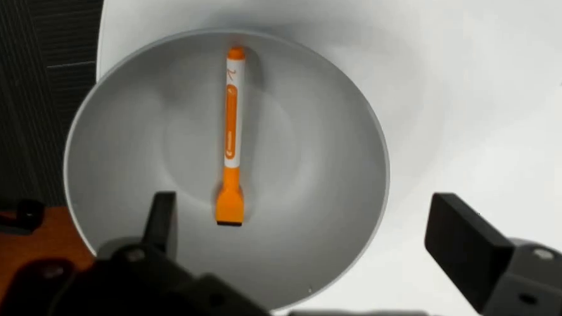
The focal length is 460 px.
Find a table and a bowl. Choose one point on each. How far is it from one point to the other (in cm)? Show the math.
Table: pixel (488, 67), depth ≈ 27.6 cm
Bowl: pixel (324, 149), depth ≈ 29.3 cm
Gap in the image plane ≈ 10.5 cm
Depth gap = 29.3 - 27.6 = 1.7 cm
Distance = sqrt(gap in the image plane^2 + depth gap^2) = sqrt(10.5^2 + 1.7^2) = 10.6 cm
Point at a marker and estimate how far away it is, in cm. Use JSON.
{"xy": [233, 130], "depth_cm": 28.4}
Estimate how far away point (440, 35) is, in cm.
27.0
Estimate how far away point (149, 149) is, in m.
0.294
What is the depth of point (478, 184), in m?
0.309
